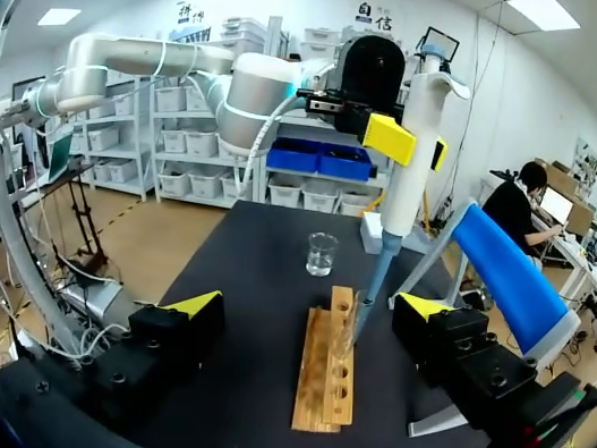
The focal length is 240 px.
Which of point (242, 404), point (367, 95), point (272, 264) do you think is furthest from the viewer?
point (272, 264)

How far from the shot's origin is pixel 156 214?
210.3 centimetres

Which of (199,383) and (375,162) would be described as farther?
(375,162)

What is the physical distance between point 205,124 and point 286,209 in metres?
1.99

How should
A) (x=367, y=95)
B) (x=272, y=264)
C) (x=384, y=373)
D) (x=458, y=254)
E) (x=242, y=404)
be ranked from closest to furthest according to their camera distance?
1. (x=367, y=95)
2. (x=242, y=404)
3. (x=384, y=373)
4. (x=272, y=264)
5. (x=458, y=254)

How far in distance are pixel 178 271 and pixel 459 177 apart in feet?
9.43

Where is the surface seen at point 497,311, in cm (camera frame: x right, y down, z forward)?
(156.7, 72.9, 131.3)

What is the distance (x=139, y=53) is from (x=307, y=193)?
1739mm

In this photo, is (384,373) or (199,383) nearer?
(199,383)

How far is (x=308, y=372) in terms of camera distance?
324 mm

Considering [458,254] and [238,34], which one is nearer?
[238,34]

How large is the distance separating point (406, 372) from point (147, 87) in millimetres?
3017

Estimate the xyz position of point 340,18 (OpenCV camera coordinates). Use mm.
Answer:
(376, -1968, 1646)

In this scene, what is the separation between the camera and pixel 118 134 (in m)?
2.38

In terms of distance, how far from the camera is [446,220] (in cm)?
243.8

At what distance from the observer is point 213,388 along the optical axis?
0.29 m

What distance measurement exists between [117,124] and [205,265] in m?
3.27

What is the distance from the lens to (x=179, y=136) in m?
1.99

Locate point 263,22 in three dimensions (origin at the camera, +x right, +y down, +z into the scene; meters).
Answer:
(-0.388, -2.005, 1.745)

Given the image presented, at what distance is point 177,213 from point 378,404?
7.642 feet

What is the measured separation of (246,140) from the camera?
14.05 inches

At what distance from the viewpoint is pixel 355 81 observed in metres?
0.20

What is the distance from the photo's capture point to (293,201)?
212.7 cm
